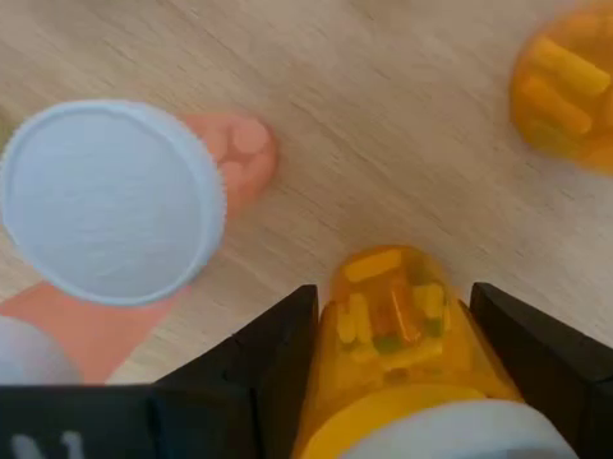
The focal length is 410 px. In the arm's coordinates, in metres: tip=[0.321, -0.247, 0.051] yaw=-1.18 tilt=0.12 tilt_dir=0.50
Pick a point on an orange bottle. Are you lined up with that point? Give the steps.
Orange bottle: pixel (390, 318)
Where the gripper would land: (394, 302)
Error right in the picture ≈ -0.004 m
Error up in the picture ≈ 0.007 m (measured parallel to the ground, though from here the point appears below the landing spot)
Picture right, in the arm's axes = (cos(yaw), sin(yaw)) = (cos(-1.18), sin(-1.18)) = (0.381, -0.925)
Picture up, in the arm's axes = (-sin(yaw), cos(yaw)) = (0.925, 0.381)
Move = error right · picture right + error up · picture up = -0.004 · (0.381, -0.925) + 0.007 · (0.925, 0.381) = (0.005, 0.006) m
New position = tip + move = (0.321, -0.247) + (0.005, 0.006) = (0.326, -0.241) m
Distance to move = √(0.005² + 0.006²) = 0.008 m
Lined up (within 0.02 m)? 0.008 < 0.02, so yes
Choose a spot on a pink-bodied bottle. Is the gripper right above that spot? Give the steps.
Pink-bodied bottle: pixel (120, 209)
Where the gripper would land: (394, 302)
Error right in the picture ≈ -0.041 m
Error up in the picture ≈ 0.033 m
Picture right, in the arm's axes = (cos(yaw), sin(yaw)) = (cos(-1.18), sin(-1.18)) = (0.381, -0.925)
Picture up, in the arm's axes = (-sin(yaw), cos(yaw)) = (0.925, 0.381)
Move = error right · picture right + error up · picture up = -0.041 · (0.381, -0.925) + 0.033 · (0.925, 0.381) = (0.015, 0.050) m
New position = tip + move = (0.321, -0.247) + (0.015, 0.050) = (0.336, -0.197) m
Distance to move = √(0.015² + 0.050²) = 0.052 m
Lined up (within 0.02 m)? 0.052 ≥ 0.02, so no
